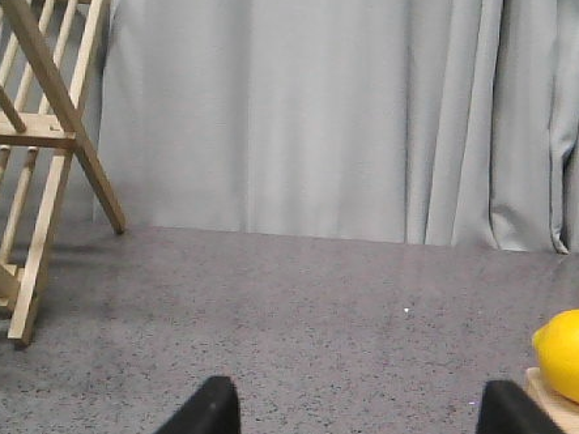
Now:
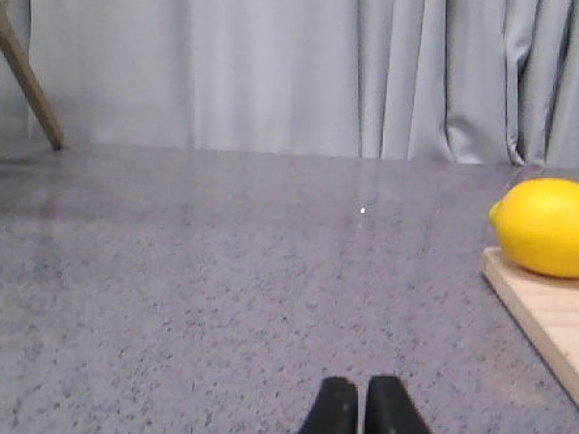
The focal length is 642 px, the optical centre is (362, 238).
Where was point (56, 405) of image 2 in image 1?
out of view
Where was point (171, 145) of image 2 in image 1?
[225, 228]
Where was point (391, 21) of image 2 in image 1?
[438, 116]
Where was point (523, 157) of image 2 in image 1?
[567, 246]
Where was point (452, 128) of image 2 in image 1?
[496, 215]
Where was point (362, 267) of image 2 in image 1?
[405, 382]
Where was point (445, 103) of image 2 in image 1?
[489, 192]
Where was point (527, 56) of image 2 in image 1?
[572, 150]
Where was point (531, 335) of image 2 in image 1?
out of view
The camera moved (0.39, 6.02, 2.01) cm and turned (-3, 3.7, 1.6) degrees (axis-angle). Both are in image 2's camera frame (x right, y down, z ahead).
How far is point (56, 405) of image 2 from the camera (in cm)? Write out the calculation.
Match in image 1: out of view, so can't triangulate
Estimated depth ~ 28.9 cm
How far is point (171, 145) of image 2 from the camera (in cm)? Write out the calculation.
Match in image 1: (225, 228)
Lens distortion: small
Without the rotation = (225, 228) rotated by (3, -3.7, -1.6) degrees = (180, 198)
Disparity in y = 198 - 145 = 53 px
Pixels from centre = 198 - 238 = -40 px
Depth = (focal length * move down - pixels from centre * move ahead) / disparity = (642 * 6.02 - (-40) * 2.01) / 53 = (3864.84 - (-80.4)) / 53 = 3945.24 / 53 = 74.4 cm
